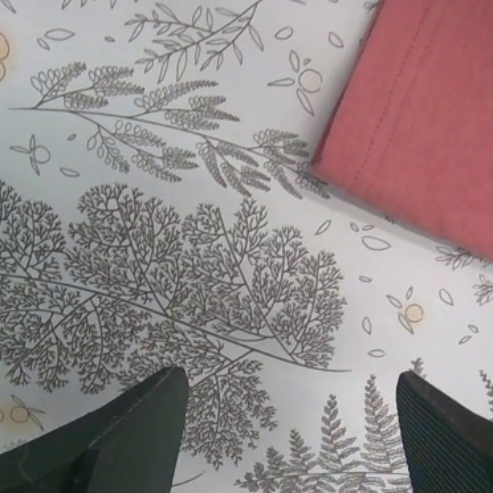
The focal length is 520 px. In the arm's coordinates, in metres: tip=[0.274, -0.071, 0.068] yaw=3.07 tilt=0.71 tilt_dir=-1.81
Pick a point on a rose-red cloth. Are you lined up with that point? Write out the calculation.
Rose-red cloth: at (480, 129)
Going straight down, the gripper lands at: (269, 341)
Error right in the image ~ 0.076 m
Error up in the image ~ 0.080 m
Image right, in the arm's axes = (cos(yaw), sin(yaw)) = (cos(3.07), sin(3.07)) = (-0.997, 0.072)
Image up, in the arm's axes = (-sin(yaw), cos(yaw)) = (-0.072, -0.997)
Move = error right * image right + error up * image up = 0.076 * (-0.997, 0.072) + 0.080 * (-0.072, -0.997) = (-0.082, -0.074) m
New position = tip + move = (0.274, -0.071) + (-0.082, -0.074) = (0.192, -0.145) m
Distance to move = sqrt((-0.082)**2 + (-0.074)**2) = 0.110 m
Lined up (within 0.02 m)? 0.110 >= 0.02, so no
